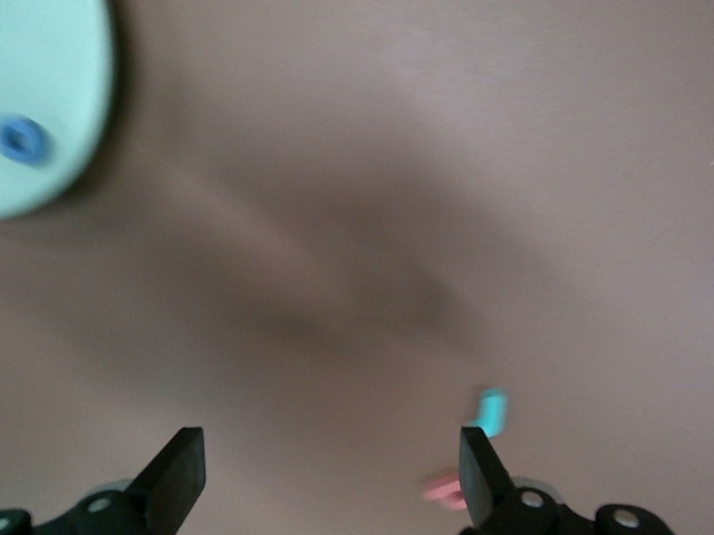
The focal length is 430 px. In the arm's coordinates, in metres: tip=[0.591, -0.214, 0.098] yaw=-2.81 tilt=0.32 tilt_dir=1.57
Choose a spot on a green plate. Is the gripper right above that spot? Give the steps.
Green plate: pixel (50, 99)
Going straight down, the gripper lands at: (360, 309)
Offset right in the image: about -0.164 m
Offset up in the image: about 0.122 m
Image right, in the arm's axes = (cos(yaw), sin(yaw)) = (cos(-2.81), sin(-2.81)) = (-0.946, -0.326)
Image up, in the arm's axes = (-sin(yaw), cos(yaw)) = (0.326, -0.946)
Move = offset right * image right + offset up * image up = -0.164 * (-0.946, -0.326) + 0.122 * (0.326, -0.946) = (0.195, -0.062) m
New position = tip + move = (0.591, -0.214) + (0.195, -0.062) = (0.786, -0.276) m
Distance to move = sqrt(0.195^2 + (-0.062)^2) = 0.205 m
Lined up (within 0.02 m)? 0.205 >= 0.02, so no
